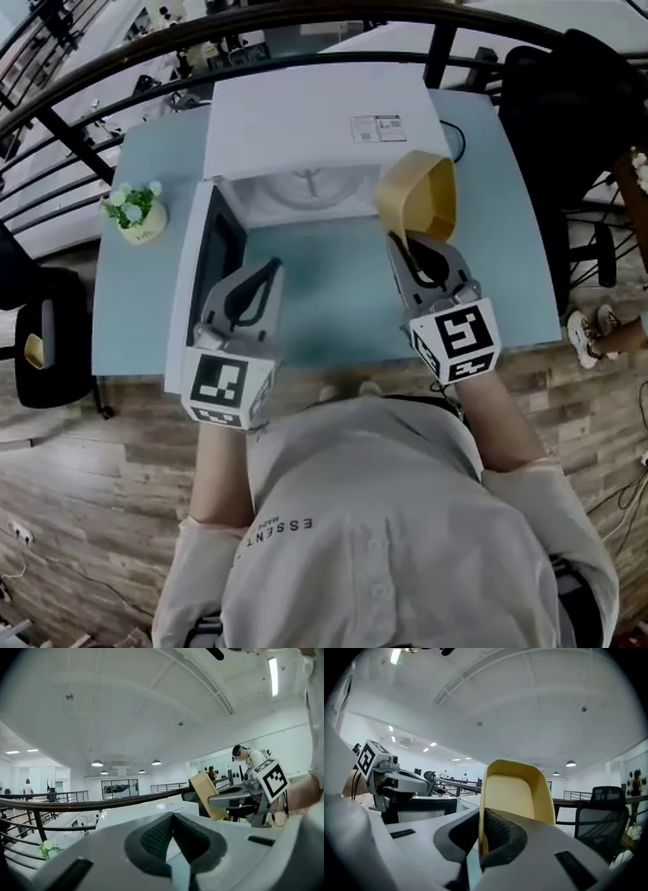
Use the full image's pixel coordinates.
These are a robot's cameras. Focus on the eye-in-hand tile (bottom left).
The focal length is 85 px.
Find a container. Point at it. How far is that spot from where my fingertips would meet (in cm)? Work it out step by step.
Where the fingertips would meet: pixel (180, 809), depth ≈ 11.0 cm
Container: pixel (205, 795), depth ≈ 21.7 cm
Forward = object depth - fingertip depth = 21.7 - 11.0 = 10.7 cm
Right of the fingertips ≈ 7.5 cm
Down from the fingertips ≈ 1.5 cm
Straight-line distance = sqrt(forward^2 + right^2 + down^2) = sqrt(10.7^2 + 7.5^2 + 1.5^2) = 13.2 cm
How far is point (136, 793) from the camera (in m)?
5.436
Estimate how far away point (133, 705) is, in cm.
217.6
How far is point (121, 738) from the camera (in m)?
3.545
